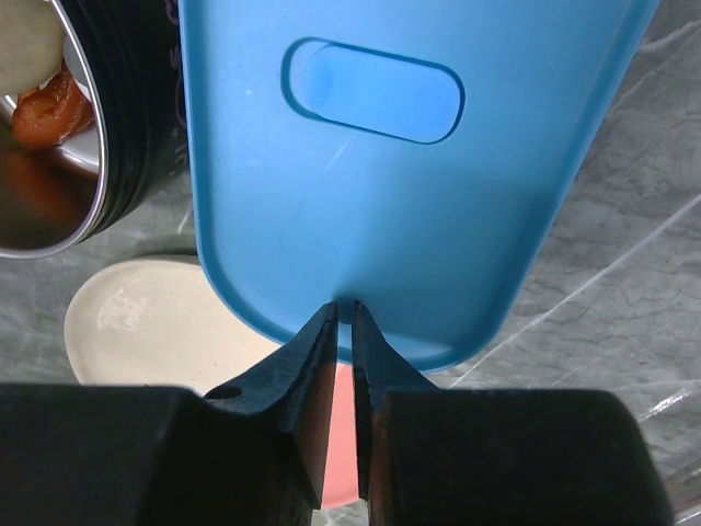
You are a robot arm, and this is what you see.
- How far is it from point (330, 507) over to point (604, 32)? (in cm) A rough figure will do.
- 30 cm
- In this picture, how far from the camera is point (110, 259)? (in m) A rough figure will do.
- 0.23 m
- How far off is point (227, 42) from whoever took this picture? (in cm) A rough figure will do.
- 11 cm
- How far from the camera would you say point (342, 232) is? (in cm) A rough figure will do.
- 13 cm
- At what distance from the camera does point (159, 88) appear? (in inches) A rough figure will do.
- 5 in
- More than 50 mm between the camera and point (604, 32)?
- Yes
